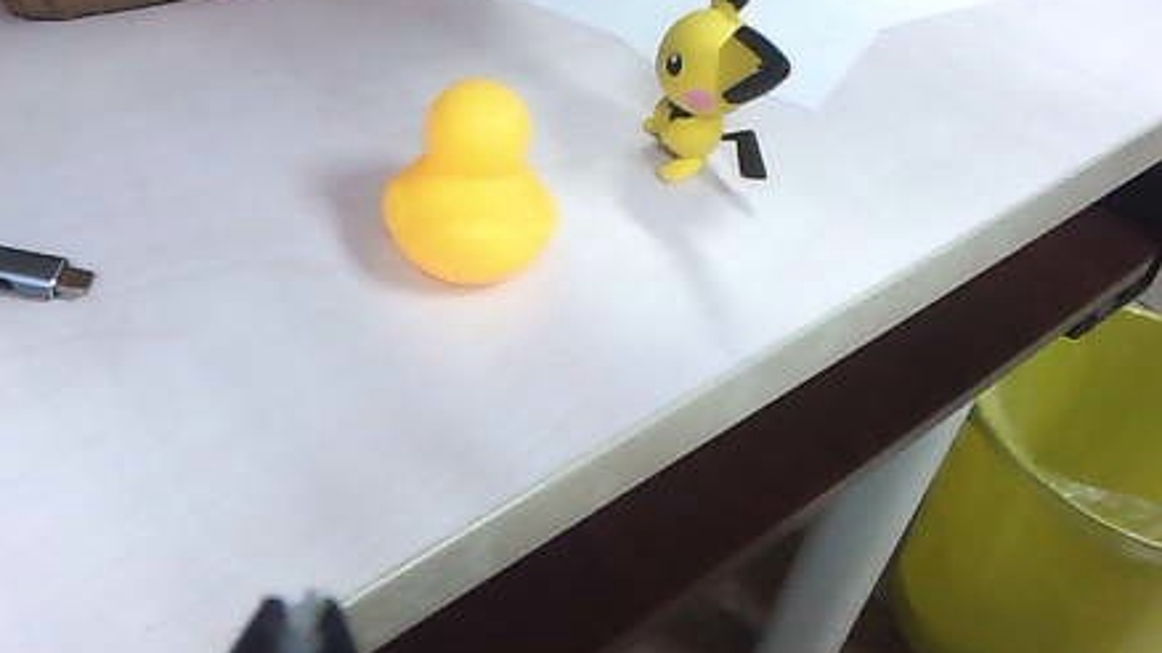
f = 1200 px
0.069 m of clearance, enough for the duck located at <468, 213>? -> yep
